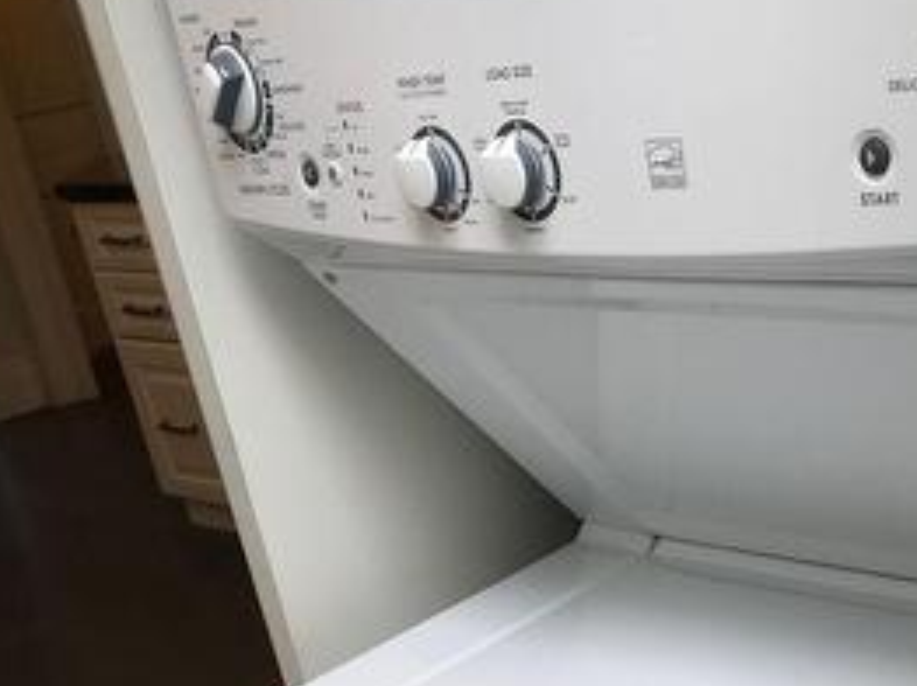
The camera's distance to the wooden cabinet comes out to 463 cm.
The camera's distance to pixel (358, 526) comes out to 188 cm.
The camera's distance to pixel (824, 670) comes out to 162 cm.
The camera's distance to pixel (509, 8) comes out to 136 cm.
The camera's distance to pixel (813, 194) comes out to 129 cm.
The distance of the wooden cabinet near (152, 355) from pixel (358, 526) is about 292 cm.
